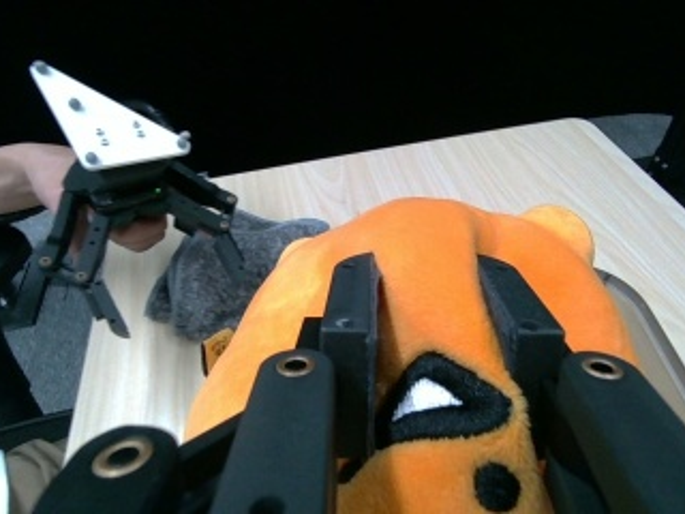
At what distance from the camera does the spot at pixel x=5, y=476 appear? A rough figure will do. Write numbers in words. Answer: Four hundred eleven millimetres
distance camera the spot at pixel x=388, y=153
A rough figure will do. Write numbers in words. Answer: Five hundred seventy-seven millimetres
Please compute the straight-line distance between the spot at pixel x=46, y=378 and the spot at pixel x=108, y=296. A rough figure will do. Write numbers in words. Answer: One thousand fifty-nine millimetres
